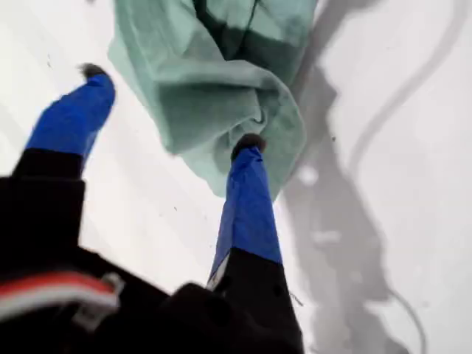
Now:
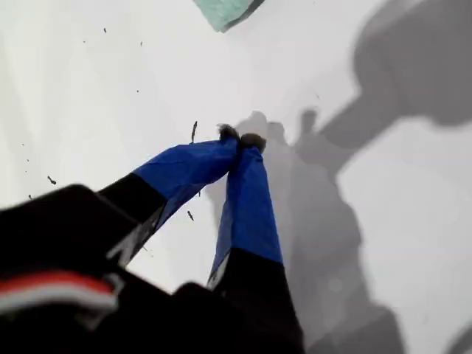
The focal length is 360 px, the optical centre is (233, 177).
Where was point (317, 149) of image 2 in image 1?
[344, 245]
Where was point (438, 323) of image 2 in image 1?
[436, 325]
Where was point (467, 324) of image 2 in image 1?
[450, 322]
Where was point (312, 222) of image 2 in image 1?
[353, 286]
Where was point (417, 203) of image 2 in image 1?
[406, 265]
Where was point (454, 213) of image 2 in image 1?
[426, 268]
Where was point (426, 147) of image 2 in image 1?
[402, 237]
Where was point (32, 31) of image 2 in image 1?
[125, 196]
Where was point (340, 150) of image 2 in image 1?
[357, 244]
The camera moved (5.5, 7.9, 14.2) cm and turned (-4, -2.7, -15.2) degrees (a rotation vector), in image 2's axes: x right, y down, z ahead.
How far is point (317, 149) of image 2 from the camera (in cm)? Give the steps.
Same point in image 1: (344, 245)
Lens distortion: small
Corrected for the turn = (344, 245) rotated by (4, 2.7, 15.2) degrees = (342, 249)
Disparity in y = 249 − 149 = 100 px
Pixels from centre = 249 − 177 = 72 px
Depth = (focal length × move down − pixels from centre × move ahead) ÷ disparity = (360 × 7.9 − 72 × 14.2) ÷ 100 = (2844 − 1022.4) ÷ 100 = 1821.6 ÷ 100 = 18.2 cm
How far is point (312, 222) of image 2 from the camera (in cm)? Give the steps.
Same point in image 1: (353, 286)
Lens distortion: small
Corrected for the turn = (353, 286) rotated by (4, 2.7, 15.2) degrees = (340, 290)
Disparity in y = 290 − 222 = 68 px
Pixels from centre = 290 − 177 = 113 px
Depth = (focal length × move down − pixels from centre × move ahead) ÷ disparity = (360 × 7.9 − 113 × 14.2) ÷ 68 = (2844 − 1604.6) ÷ 68 = 1239.4 ÷ 68 = 18.2 cm
